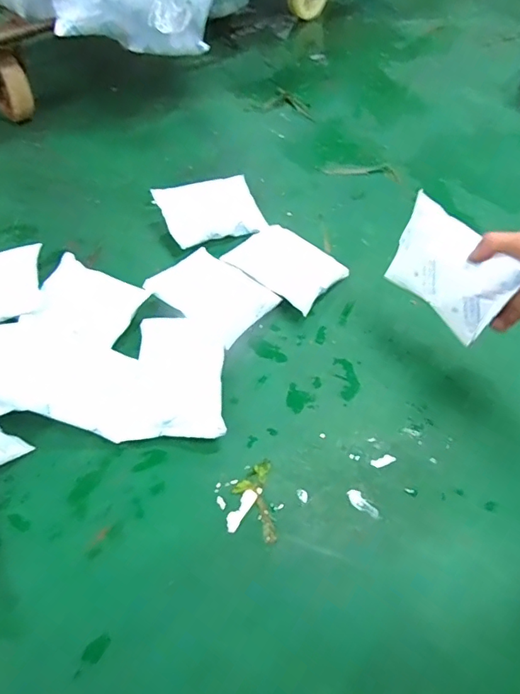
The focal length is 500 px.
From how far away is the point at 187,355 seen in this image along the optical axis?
64.0cm

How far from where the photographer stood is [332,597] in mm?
488

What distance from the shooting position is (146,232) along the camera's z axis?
0.827m

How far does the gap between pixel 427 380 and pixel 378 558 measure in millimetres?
240

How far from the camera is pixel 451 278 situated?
565 mm

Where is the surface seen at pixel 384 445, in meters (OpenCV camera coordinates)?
(0.147, 0.117, 0.589)

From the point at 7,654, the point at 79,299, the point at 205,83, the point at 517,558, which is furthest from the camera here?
the point at 205,83

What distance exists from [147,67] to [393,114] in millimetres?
577

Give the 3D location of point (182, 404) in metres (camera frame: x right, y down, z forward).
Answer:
(-0.091, 0.068, 0.585)

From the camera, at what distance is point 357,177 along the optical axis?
3.085 feet

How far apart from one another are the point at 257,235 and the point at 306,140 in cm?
33.4

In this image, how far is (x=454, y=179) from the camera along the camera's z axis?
937 millimetres

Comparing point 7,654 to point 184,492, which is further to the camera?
point 184,492

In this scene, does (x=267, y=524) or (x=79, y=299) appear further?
(x=79, y=299)

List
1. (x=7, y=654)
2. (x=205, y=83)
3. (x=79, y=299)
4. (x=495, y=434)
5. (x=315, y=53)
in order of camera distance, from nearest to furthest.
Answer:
1. (x=7, y=654)
2. (x=495, y=434)
3. (x=79, y=299)
4. (x=205, y=83)
5. (x=315, y=53)

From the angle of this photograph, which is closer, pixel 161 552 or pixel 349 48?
pixel 161 552

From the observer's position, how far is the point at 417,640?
1.531 feet

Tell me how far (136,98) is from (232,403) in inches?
33.04

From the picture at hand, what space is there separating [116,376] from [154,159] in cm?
53.9

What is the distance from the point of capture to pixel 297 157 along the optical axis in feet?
3.237

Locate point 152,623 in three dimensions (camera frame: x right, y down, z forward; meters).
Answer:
(-0.099, 0.255, 0.459)

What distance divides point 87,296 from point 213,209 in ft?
0.874

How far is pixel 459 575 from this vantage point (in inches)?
19.71
